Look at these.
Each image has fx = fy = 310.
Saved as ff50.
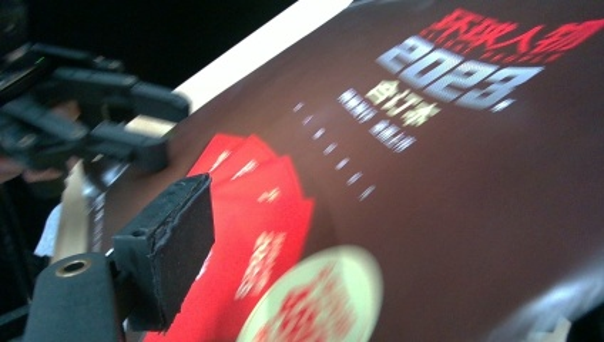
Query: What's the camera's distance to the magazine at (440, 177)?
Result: 109 millimetres
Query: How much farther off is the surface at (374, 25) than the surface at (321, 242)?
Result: 75 millimetres
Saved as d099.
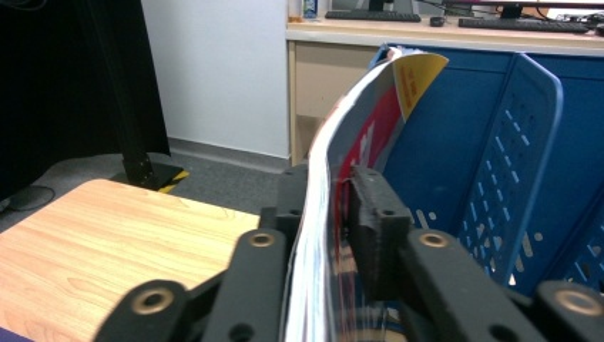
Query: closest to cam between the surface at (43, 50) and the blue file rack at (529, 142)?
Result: the blue file rack at (529, 142)
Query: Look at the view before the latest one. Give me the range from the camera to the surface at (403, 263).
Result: 97 millimetres
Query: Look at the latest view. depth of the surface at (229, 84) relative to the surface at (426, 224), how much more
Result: 1264 millimetres
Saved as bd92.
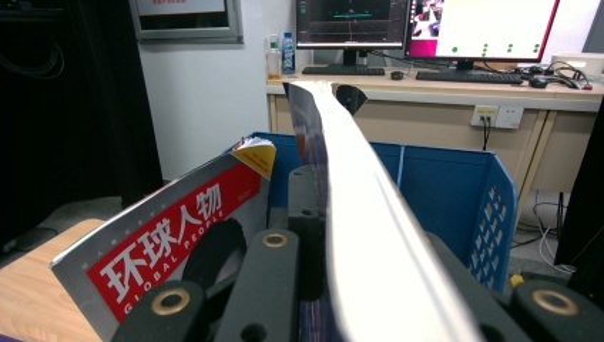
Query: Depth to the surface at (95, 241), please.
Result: 184 millimetres
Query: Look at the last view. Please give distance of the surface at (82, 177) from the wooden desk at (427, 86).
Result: 1821 millimetres
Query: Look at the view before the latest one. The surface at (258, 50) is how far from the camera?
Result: 1396 millimetres
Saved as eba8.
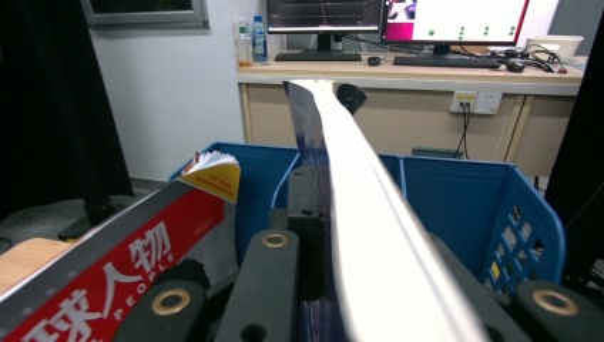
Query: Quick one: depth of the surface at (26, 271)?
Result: 515 millimetres
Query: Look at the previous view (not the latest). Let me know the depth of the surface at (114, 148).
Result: 1552 millimetres
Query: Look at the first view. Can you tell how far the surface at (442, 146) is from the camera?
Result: 117 millimetres
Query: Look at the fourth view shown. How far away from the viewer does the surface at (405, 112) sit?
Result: 1325 millimetres
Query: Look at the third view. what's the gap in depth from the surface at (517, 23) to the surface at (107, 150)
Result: 251 millimetres
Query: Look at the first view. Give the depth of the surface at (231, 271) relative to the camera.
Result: 121 millimetres
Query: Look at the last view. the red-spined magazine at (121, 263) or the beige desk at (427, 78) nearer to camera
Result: the red-spined magazine
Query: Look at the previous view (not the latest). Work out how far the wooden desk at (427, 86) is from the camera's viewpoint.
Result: 1333 millimetres
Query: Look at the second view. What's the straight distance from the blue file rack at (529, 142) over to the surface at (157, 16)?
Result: 1691 millimetres
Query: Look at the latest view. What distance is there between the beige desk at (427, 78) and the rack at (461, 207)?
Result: 1120 millimetres
